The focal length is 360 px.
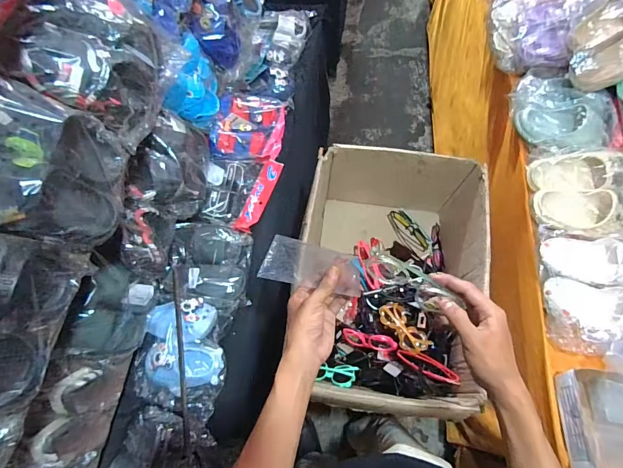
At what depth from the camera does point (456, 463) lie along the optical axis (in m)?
1.11

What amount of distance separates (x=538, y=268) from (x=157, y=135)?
2.624 ft

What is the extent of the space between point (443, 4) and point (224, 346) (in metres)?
1.72

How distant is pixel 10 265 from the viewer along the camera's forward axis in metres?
0.36

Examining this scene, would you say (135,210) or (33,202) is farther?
(135,210)

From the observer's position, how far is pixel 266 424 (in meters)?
0.40

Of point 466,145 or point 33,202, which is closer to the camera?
point 33,202

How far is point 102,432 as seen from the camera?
0.63m

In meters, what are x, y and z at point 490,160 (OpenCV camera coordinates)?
(0.509, -0.209, 1.026)

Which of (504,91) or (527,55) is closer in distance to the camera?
(527,55)

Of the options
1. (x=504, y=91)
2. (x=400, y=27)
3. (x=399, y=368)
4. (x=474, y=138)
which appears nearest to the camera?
(x=399, y=368)

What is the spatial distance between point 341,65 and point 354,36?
0.23 metres

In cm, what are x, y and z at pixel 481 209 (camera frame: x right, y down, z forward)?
(36.8, -5.4, 78.0)

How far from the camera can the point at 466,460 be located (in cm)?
108.8

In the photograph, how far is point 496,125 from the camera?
3.313 ft

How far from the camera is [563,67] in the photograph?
0.87 m

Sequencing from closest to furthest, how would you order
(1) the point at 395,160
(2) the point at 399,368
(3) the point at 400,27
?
(2) the point at 399,368
(1) the point at 395,160
(3) the point at 400,27

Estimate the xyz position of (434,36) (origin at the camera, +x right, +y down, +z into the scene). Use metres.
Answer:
(0.595, -0.956, 1.750)

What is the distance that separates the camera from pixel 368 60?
1.88 m

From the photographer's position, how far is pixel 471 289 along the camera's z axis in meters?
0.42

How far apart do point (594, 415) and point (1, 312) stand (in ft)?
2.94

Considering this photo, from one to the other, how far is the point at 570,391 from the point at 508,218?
405 millimetres

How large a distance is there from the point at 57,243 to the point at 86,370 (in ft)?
0.81
